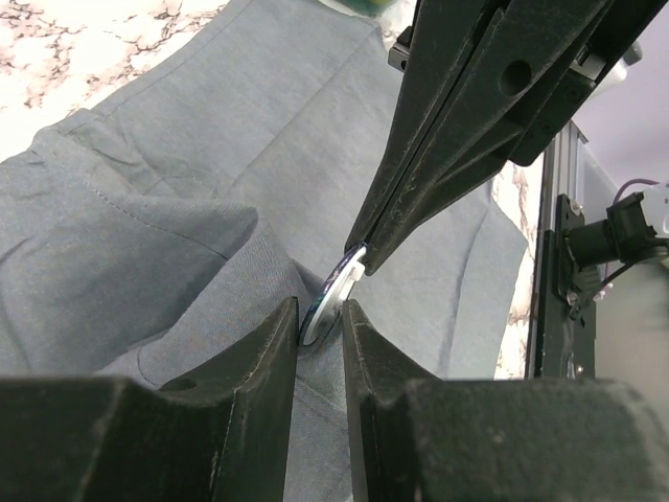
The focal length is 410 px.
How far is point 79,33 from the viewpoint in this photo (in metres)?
0.28

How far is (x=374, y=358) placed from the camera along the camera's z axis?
3.54 inches

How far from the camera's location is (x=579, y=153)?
30.77 inches

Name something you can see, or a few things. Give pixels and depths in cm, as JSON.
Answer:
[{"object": "brooch", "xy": [326, 298], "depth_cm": 13.5}]

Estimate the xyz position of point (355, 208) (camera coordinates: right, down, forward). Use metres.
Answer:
(0.017, -0.044, 0.383)

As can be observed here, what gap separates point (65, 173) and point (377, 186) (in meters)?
0.16

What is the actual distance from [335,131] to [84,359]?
11.19 inches

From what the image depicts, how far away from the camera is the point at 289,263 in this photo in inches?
6.95

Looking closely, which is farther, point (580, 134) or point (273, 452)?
point (580, 134)

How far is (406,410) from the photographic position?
37 mm

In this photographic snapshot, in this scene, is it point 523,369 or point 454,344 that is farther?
point 523,369

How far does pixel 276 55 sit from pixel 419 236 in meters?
0.22

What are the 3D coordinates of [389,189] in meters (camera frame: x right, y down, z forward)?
(0.018, -0.022, 0.138)

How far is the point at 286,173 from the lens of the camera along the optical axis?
0.34m

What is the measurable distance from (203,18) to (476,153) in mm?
301

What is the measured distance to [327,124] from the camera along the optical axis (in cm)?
38.9

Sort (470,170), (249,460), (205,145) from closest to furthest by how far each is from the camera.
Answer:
(249,460) < (470,170) < (205,145)

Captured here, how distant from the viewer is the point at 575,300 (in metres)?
0.59
